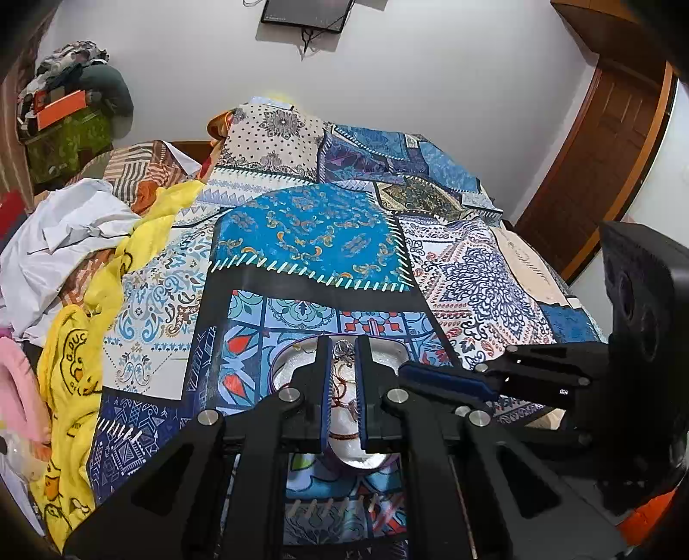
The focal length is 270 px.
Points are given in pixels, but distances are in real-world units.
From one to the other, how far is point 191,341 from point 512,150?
2.187 m

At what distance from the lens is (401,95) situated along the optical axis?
1.215 m

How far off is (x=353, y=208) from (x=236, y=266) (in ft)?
0.675

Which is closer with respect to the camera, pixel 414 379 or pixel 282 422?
pixel 282 422

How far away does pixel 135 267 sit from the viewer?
0.889 feet

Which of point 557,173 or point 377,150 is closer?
point 377,150

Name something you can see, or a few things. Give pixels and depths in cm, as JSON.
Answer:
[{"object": "tray", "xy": [387, 351], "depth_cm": 18.5}, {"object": "small silver charm", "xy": [343, 350], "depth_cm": 18.9}, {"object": "bed", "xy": [310, 232], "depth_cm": 30.2}]

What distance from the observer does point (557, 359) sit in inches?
4.34

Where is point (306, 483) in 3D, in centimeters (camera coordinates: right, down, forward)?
(-2.4, 12.7, 12.6)

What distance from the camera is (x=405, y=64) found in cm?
106.9

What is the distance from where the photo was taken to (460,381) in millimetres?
121

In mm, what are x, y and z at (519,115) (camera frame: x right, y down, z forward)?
(1240, -1157, 1310)

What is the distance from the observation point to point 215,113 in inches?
43.31

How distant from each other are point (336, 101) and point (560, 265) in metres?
1.881

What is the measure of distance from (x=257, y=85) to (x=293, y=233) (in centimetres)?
128.1

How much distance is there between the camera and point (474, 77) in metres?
1.120

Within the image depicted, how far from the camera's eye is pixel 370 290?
27.3 cm

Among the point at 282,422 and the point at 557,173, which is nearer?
the point at 282,422
